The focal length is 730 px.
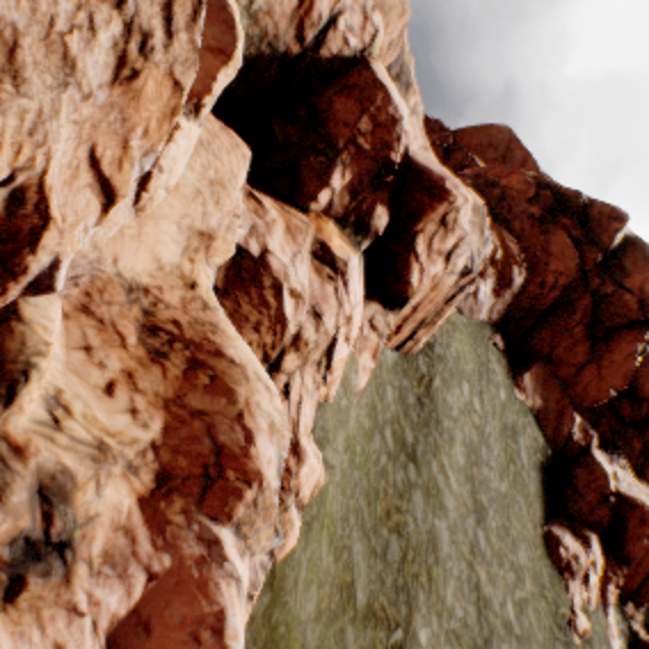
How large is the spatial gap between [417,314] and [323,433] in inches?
338

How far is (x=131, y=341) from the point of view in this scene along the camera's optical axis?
1258 centimetres

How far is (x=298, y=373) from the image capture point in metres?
19.3

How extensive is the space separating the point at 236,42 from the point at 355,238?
34.2 feet

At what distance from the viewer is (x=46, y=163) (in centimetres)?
762

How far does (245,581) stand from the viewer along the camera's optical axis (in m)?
12.1

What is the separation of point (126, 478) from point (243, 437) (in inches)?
89.5

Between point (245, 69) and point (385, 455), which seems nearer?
point (245, 69)

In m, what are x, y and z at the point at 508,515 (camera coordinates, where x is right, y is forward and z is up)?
(9.08, 37.21, -9.53)

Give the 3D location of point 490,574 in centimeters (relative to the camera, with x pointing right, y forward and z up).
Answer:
(715, 3254, -1095)

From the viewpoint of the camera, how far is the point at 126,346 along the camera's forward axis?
12.5 meters

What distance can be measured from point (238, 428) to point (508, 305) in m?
33.3

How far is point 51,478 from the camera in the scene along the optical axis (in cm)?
990

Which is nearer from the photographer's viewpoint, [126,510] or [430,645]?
[126,510]

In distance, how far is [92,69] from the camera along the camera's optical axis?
25.3 feet

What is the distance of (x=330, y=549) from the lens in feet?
69.2

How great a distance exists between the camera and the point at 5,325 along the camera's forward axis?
998 centimetres

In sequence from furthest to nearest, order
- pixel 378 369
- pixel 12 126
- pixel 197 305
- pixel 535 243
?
pixel 535 243 → pixel 378 369 → pixel 197 305 → pixel 12 126

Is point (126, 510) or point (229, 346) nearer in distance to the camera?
point (126, 510)

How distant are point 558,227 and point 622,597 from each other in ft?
78.3

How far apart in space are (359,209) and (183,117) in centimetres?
1003

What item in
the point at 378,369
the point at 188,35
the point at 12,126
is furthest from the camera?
the point at 378,369

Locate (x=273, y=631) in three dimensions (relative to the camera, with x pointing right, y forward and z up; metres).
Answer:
(-1.30, 17.70, -7.46)
